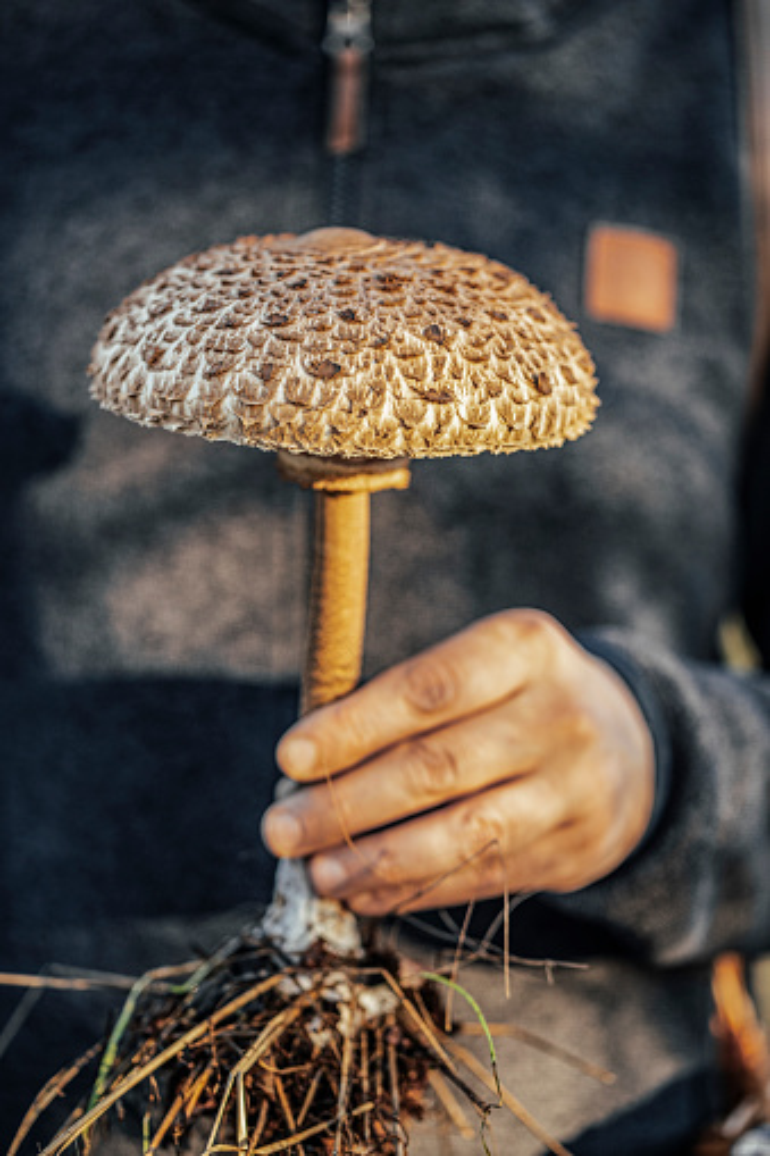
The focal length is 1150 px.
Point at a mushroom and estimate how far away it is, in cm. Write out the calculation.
Pixel: (341, 407)
Edges: (307, 945), (355, 230)
Span in the image = sqrt((355 - 307)^2 + (945 - 230)^2) = 717 px
Actual span: about 21.5 cm
Depth = focal length * actual span / span in the image = 1150 * 21.5 / 717 = 34.5 cm
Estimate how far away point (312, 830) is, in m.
0.423
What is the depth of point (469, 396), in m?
0.337
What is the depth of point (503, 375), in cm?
34.4
